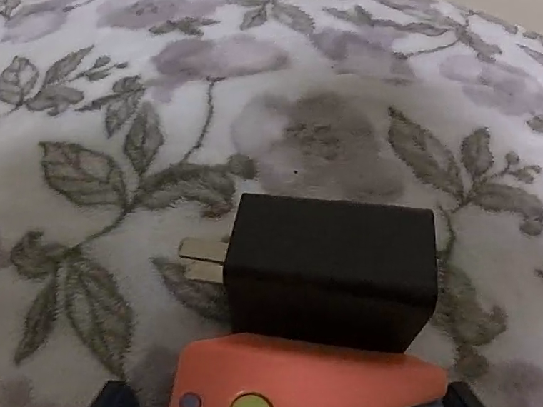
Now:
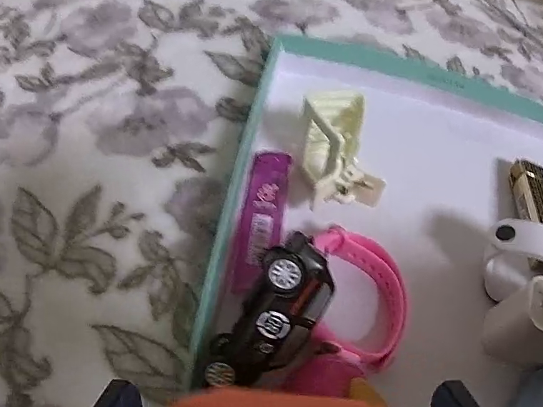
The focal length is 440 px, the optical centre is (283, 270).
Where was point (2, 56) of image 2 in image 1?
[107, 182]
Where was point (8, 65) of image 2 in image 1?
[128, 215]
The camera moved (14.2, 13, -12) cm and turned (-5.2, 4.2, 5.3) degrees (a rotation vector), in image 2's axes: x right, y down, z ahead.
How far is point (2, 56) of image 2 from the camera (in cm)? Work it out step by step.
Match in image 1: (107, 182)
Lens distortion: too large to triangulate
Depth ≈ 26.6 cm
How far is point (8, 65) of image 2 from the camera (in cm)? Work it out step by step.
Match in image 1: (128, 215)
Lens distortion: too large to triangulate
Depth ≈ 26.1 cm
